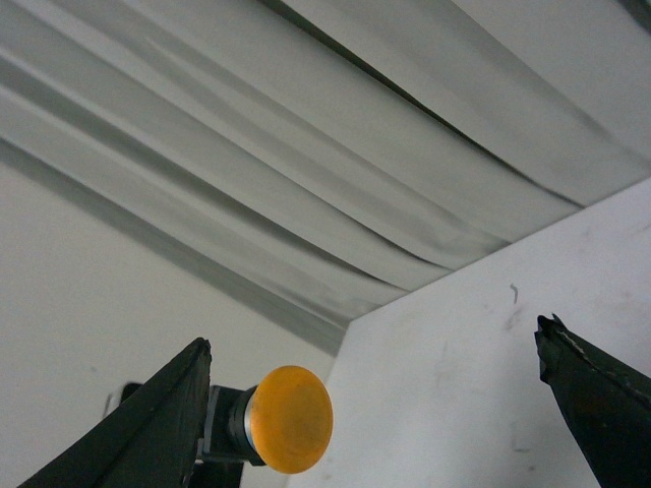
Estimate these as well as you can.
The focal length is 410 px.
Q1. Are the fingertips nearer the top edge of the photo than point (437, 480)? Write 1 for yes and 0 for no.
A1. 1

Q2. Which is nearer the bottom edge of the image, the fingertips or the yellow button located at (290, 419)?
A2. the yellow button located at (290, 419)

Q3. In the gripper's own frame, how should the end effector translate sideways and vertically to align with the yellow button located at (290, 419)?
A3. 0.9 in left and 2.5 in down

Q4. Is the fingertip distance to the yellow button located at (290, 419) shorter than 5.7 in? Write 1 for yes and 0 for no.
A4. 1

